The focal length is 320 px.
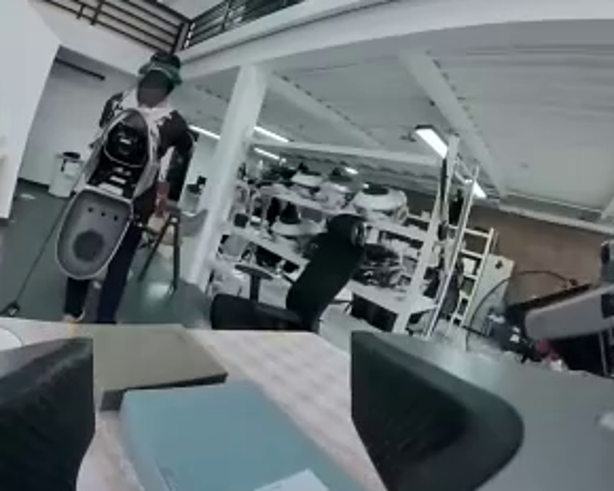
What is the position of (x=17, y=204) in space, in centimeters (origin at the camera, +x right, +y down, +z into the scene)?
(-368.7, -39.0, 305.6)

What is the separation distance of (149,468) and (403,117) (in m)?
4.579

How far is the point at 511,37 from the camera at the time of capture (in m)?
1.565

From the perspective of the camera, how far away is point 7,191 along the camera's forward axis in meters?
2.243

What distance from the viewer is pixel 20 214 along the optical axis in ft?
9.092

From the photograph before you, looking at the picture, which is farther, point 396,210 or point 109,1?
point 109,1

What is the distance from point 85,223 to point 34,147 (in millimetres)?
4539

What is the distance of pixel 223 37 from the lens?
3123 millimetres

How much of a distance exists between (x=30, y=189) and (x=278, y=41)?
4596mm

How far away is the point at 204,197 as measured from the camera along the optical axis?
10.203 ft

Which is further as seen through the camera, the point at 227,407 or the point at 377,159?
the point at 377,159

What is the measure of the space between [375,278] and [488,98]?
7.567 ft

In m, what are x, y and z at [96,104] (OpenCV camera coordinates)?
(-3.651, -2.420, 4.429)

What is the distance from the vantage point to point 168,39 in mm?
4312

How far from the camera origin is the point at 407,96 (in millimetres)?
3468

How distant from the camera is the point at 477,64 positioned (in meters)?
2.416

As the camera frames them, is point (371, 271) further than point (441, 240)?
Yes
